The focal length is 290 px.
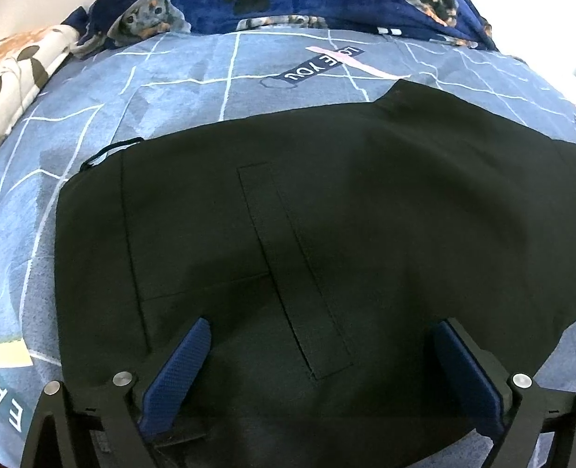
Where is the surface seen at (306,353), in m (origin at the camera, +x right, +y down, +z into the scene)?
(0.006, 0.046, 0.103)

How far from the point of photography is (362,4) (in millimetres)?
321

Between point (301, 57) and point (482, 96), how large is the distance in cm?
24.1

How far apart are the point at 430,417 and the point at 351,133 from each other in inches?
6.31

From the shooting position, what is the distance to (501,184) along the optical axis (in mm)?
159

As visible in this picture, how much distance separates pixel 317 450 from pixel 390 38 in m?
0.496

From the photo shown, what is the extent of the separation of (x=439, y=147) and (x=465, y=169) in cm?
2.4

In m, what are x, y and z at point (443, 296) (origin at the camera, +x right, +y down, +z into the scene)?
(0.071, 0.029, 0.116)

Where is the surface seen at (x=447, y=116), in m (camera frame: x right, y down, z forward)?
(0.134, -0.102, 0.201)

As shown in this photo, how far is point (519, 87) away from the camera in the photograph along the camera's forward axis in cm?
34.9

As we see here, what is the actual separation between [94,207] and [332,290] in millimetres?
129

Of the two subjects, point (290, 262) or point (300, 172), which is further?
point (300, 172)

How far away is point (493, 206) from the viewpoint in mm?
146

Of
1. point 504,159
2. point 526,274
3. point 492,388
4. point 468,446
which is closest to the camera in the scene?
point 492,388

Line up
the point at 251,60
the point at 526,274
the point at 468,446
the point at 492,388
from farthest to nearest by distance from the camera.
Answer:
the point at 251,60 → the point at 526,274 → the point at 468,446 → the point at 492,388

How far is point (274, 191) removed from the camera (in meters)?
0.141

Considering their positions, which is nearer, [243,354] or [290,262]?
[243,354]

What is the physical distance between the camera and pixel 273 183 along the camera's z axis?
144 millimetres

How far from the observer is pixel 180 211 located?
5.21 inches

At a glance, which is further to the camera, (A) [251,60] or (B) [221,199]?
(A) [251,60]

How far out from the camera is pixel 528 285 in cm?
11.8

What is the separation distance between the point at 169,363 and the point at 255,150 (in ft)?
0.385

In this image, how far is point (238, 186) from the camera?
0.142 m
